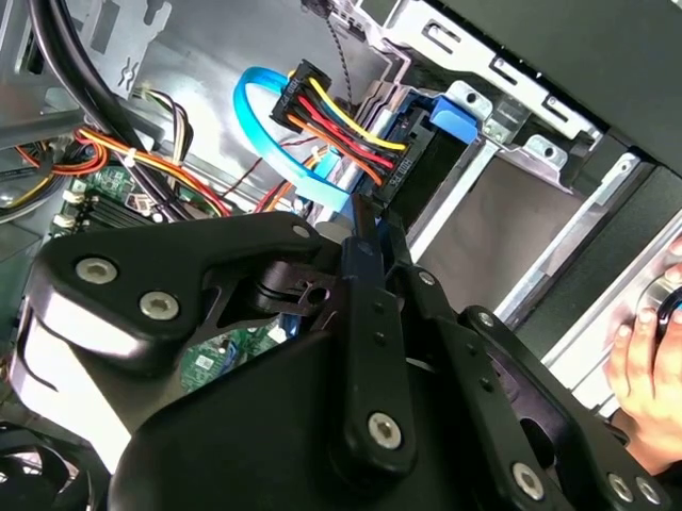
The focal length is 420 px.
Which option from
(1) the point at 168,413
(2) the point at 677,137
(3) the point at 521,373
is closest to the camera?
(1) the point at 168,413

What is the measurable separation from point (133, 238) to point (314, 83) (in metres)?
0.098

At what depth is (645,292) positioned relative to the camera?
362 mm

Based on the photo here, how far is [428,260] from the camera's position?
31.7 cm

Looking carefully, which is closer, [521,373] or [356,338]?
[356,338]

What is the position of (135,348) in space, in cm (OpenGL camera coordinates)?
(-3.2, -1.5, -6.7)

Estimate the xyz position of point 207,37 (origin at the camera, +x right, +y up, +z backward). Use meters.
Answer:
(-0.088, 0.143, -0.278)

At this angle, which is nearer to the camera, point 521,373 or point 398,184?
point 521,373

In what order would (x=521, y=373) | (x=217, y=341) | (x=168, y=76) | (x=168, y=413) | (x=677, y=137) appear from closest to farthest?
(x=168, y=413) < (x=521, y=373) < (x=677, y=137) < (x=168, y=76) < (x=217, y=341)

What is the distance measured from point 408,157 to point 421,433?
10.3 cm

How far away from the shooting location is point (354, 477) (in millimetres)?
61

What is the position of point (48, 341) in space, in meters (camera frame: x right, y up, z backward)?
(-0.049, -0.015, -0.071)

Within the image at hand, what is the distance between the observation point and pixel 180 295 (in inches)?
2.96

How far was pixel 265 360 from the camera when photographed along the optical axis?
0.077 metres

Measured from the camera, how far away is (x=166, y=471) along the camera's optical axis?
0.053m

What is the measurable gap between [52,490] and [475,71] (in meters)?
0.383

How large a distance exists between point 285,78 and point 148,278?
0.135m

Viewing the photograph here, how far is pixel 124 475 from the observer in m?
0.053

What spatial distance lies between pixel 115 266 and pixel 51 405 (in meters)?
0.030

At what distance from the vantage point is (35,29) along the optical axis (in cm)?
16.1

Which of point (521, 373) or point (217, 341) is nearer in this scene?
point (521, 373)

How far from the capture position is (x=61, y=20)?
0.533 feet

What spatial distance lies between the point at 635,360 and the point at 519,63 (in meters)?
0.336
